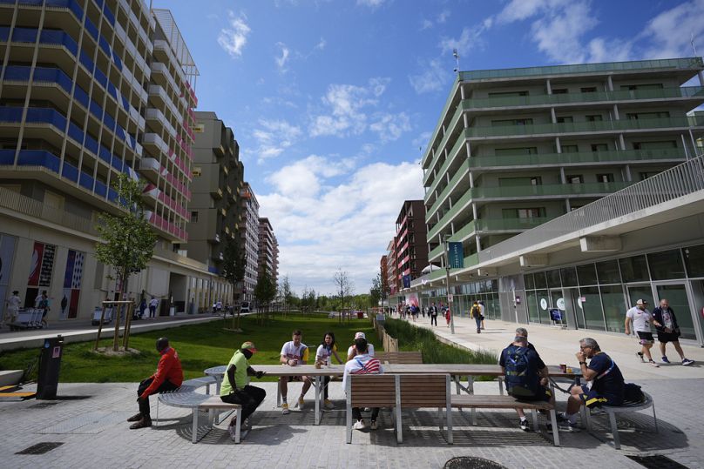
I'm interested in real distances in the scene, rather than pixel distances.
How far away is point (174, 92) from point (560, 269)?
43.9m

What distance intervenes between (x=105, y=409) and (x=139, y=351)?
672 centimetres

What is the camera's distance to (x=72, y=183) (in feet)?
77.2

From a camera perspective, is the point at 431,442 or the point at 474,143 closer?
the point at 431,442

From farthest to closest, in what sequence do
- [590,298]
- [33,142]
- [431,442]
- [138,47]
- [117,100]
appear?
[138,47], [117,100], [33,142], [590,298], [431,442]

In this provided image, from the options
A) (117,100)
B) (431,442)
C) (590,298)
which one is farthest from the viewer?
(117,100)

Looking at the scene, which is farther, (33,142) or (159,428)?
(33,142)

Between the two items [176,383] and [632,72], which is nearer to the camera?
[176,383]

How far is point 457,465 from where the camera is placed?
4.09 meters

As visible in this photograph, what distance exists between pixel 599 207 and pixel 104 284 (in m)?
31.7

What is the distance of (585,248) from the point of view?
15.8m

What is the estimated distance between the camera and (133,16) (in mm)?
32594

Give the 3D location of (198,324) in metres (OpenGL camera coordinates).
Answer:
(-11.18, -6.52, -25.42)

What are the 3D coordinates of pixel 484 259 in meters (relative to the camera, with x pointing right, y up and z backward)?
(11.06, -2.10, -29.11)

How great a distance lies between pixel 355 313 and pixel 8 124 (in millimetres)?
45375

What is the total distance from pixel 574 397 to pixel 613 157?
122 ft

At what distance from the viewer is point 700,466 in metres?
3.95

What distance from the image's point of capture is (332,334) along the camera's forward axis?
23.8ft

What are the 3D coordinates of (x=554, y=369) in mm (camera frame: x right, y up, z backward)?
(3541, -2361, -6113)

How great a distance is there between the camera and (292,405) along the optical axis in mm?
6719

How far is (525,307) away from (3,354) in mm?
27956

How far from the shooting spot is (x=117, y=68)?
29422 millimetres

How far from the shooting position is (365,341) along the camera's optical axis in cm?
554
